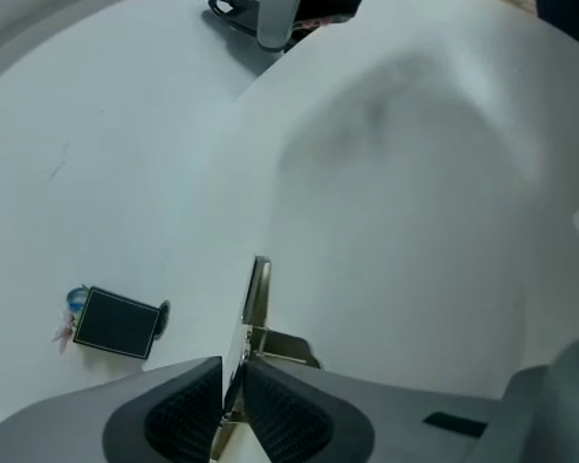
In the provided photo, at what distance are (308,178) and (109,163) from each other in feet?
1.367

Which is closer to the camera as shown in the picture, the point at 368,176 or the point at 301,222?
the point at 368,176

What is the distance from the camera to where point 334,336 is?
12.0 centimetres

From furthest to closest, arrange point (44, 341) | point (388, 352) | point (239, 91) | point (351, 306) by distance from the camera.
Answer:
point (239, 91), point (44, 341), point (351, 306), point (388, 352)

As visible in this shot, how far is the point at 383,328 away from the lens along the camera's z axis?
0.107 meters

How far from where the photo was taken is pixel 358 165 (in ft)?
0.578

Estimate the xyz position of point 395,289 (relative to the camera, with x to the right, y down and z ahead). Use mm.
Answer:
(61, 31, 114)

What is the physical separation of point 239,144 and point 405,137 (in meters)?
0.333

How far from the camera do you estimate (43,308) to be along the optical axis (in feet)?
0.575

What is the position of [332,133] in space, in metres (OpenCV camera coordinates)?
(0.049, -0.104, 0.221)

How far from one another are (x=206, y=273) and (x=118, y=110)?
47.1cm

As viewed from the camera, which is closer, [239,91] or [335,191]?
[335,191]

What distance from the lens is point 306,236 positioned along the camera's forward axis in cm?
17.7

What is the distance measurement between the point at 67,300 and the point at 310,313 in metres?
0.395

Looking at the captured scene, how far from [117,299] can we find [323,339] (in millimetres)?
298

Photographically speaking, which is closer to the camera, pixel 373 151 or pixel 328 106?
pixel 373 151

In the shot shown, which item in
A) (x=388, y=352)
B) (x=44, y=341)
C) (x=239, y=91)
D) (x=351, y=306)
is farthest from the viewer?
(x=239, y=91)

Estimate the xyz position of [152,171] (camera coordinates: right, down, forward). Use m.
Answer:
(-0.303, -0.148, 0.404)

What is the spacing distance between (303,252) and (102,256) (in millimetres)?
375

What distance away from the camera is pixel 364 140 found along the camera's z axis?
18.5 cm

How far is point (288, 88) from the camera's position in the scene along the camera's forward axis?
0.378 m

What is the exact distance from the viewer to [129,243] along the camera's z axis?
0.332 meters

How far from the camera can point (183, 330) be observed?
22.4cm
